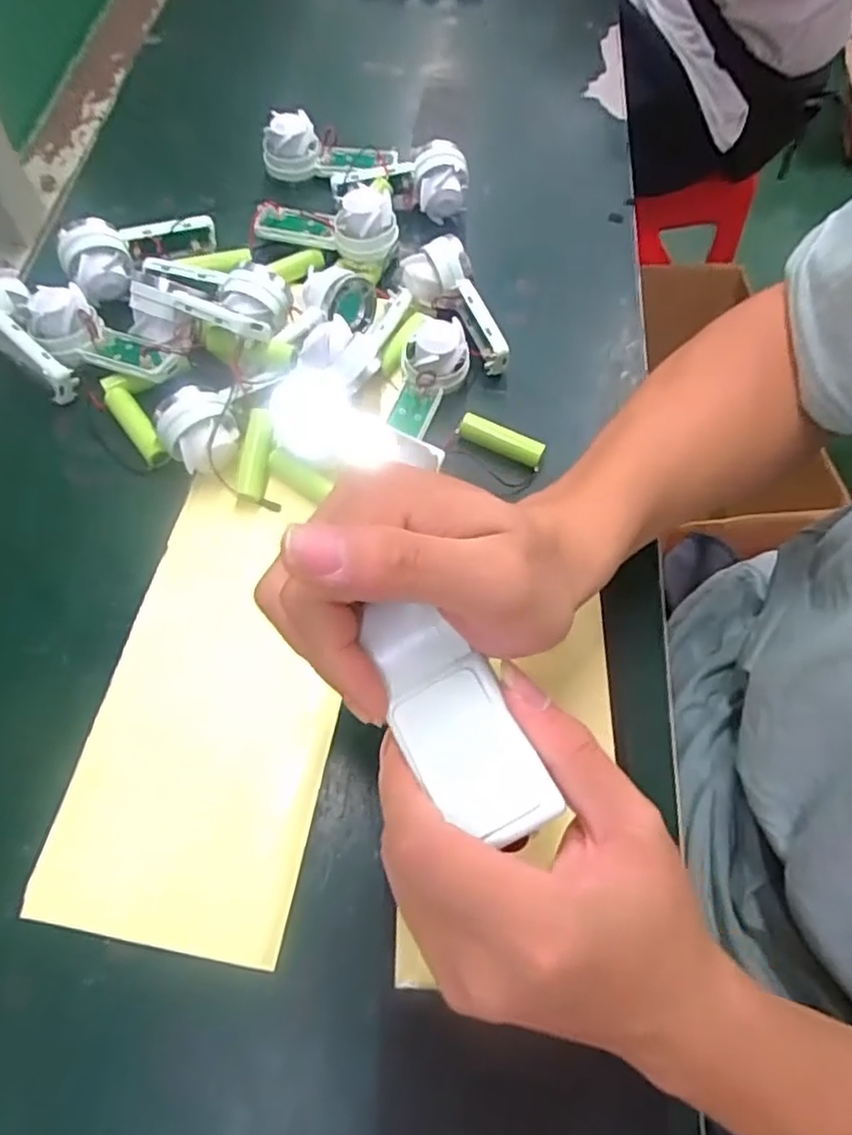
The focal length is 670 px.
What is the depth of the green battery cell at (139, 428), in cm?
36.9
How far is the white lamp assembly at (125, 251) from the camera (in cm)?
41.1
